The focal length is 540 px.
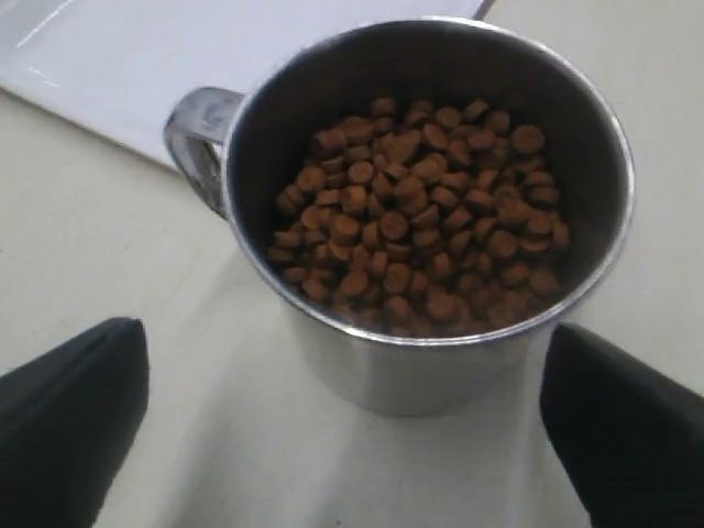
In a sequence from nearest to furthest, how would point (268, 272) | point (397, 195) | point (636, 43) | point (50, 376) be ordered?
point (50, 376), point (268, 272), point (397, 195), point (636, 43)

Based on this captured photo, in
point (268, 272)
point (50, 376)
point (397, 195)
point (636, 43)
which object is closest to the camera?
point (50, 376)

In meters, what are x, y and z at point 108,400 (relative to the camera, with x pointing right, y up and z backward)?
(-0.047, -0.032, -0.107)

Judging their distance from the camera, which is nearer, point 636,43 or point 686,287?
point 686,287

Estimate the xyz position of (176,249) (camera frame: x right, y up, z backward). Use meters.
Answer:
(-0.063, -0.004, -0.198)

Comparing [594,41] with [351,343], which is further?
[594,41]

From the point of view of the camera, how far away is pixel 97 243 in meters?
0.202

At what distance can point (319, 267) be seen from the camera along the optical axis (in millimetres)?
138

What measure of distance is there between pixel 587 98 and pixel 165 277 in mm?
145

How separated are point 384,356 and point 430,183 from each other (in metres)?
0.053

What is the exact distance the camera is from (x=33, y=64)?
247 mm

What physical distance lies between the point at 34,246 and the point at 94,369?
0.417 feet

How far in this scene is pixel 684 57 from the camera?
0.218m

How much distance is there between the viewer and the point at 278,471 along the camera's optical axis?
0.157 metres

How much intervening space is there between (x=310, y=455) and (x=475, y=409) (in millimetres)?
50

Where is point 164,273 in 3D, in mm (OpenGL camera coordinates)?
(-66, -12, -193)

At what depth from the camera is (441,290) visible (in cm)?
13.5

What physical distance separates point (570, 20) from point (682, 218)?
0.330 feet

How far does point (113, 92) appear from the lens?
9.22 inches

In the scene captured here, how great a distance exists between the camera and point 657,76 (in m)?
0.215

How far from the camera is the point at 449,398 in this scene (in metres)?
0.149

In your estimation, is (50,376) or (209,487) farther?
(209,487)

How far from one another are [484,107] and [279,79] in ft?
0.188
